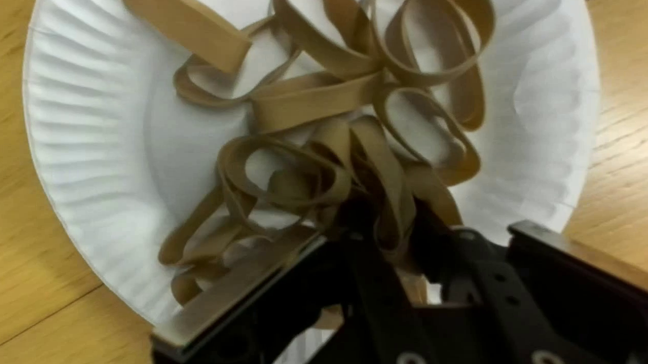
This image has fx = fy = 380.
Tell me the distance from the viewpoint to the white paper plate at (87, 151). Answer in millimeters. Answer: approximately 166 millimetres
Please report the distance between the lens and the point at (474, 121). Answer in millimeters. Answer: approximately 156 millimetres
Is the distance from the camera to the point at (504, 267) smaller than the distance from the camera to the point at (96, 118)? (yes/no) Answer: yes
What distance separates the point at (207, 40) from the camera (millimeters)? Answer: approximately 144 millimetres
i need the depth for the point at (352, 154)
Answer in millimeters. Answer: approximately 152 millimetres
